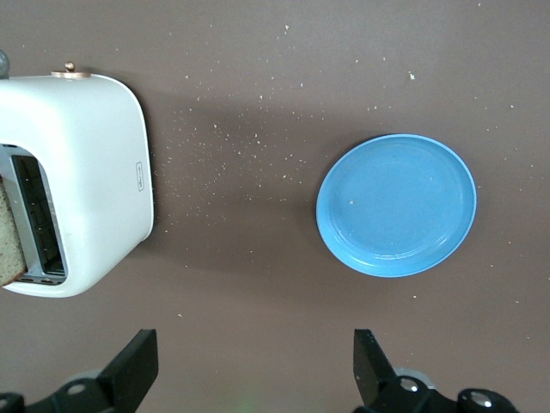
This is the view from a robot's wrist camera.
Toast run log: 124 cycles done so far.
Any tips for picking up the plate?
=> Grip it by the rim, keep it level.
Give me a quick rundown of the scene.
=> A white toaster sits at the left edge with a slice of bread partly in view by its slot, and a round blue plate is off to the right. The brown surface between them is scattered with pale crumbs. Two black gripper fingers show along the bottom edge.
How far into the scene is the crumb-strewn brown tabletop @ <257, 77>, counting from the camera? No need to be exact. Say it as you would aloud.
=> Four hundred one millimetres.
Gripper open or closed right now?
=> The gripper is open, with its two fingers well apart.
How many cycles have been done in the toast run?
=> 124 cycles
